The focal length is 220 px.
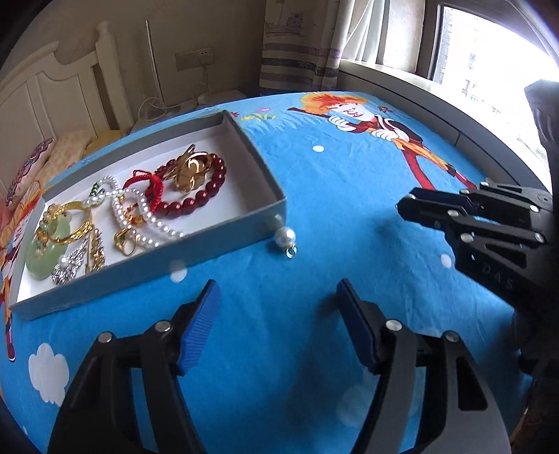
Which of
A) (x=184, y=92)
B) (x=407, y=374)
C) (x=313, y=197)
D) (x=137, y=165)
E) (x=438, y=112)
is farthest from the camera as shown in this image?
(x=184, y=92)

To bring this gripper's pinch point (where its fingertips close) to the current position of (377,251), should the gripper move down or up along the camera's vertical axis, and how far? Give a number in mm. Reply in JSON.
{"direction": "up", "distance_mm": 20}

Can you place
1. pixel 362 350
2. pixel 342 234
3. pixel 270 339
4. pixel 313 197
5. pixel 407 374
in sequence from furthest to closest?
pixel 313 197 → pixel 342 234 → pixel 270 339 → pixel 362 350 → pixel 407 374

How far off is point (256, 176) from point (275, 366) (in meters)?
0.14

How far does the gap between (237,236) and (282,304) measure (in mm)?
49

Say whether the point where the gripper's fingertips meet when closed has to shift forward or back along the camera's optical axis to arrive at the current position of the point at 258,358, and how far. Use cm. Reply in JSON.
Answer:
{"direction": "back", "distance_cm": 3.0}

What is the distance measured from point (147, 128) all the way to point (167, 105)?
704 millimetres

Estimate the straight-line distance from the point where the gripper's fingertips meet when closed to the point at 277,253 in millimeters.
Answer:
22

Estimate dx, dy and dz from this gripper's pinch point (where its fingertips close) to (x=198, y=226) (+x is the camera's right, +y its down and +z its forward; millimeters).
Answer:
(-60, -38, 22)

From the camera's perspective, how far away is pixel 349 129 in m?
0.26

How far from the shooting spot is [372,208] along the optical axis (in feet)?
0.55

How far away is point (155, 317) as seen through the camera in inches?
4.38

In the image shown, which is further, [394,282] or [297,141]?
[297,141]

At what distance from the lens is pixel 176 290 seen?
123 millimetres

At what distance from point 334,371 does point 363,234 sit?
0.10 meters

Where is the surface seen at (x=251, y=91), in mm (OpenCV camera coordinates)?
(-137, -688, 902)

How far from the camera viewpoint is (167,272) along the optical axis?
12.8 centimetres

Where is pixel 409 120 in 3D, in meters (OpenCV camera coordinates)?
(0.242, -0.203, 0.308)

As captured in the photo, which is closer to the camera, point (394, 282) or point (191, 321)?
point (191, 321)

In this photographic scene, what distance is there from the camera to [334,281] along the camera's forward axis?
128 millimetres

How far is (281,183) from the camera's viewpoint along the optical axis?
0.603 feet

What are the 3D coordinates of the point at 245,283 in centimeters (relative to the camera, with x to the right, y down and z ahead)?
(-2.0, 3.3, 12.8)

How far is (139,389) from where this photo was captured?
8.1 centimetres

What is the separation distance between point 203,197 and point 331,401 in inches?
6.40

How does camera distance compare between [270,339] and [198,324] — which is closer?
[198,324]

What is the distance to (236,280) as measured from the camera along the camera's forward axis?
0.13m

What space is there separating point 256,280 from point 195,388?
7.6 cm
